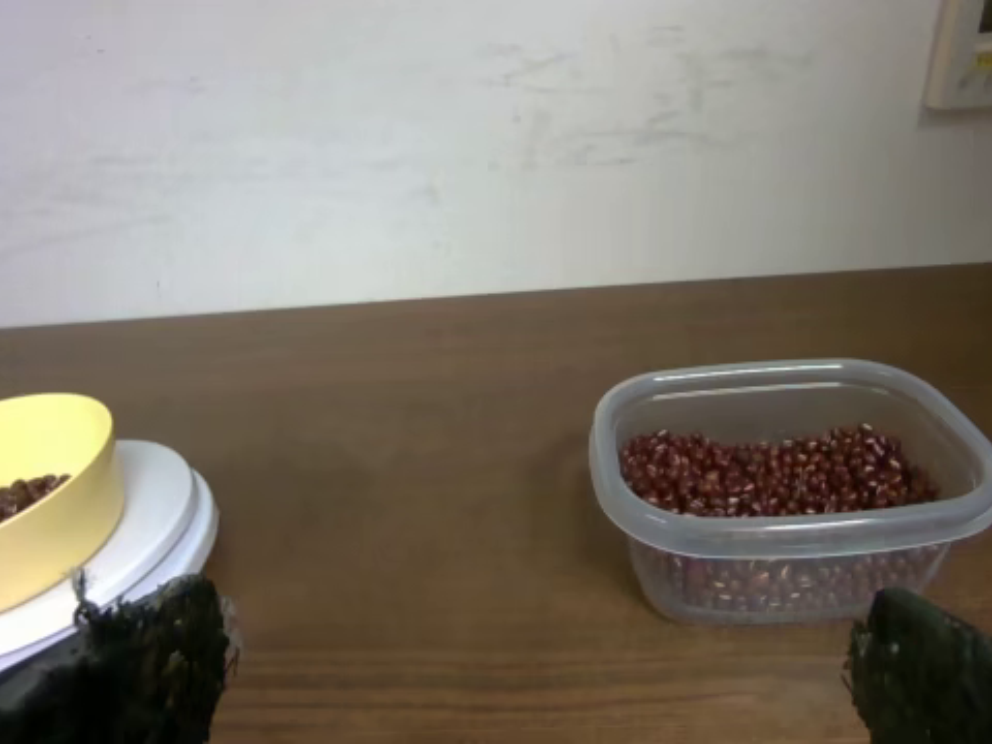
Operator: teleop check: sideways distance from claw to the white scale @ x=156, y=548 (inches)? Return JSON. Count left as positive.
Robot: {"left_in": 7.2}
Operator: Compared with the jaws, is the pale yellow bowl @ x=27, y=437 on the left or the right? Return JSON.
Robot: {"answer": "left"}
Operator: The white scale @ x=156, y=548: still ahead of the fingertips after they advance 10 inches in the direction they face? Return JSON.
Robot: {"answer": false}
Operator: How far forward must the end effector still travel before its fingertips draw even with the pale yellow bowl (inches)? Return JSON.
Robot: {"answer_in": 8.6}
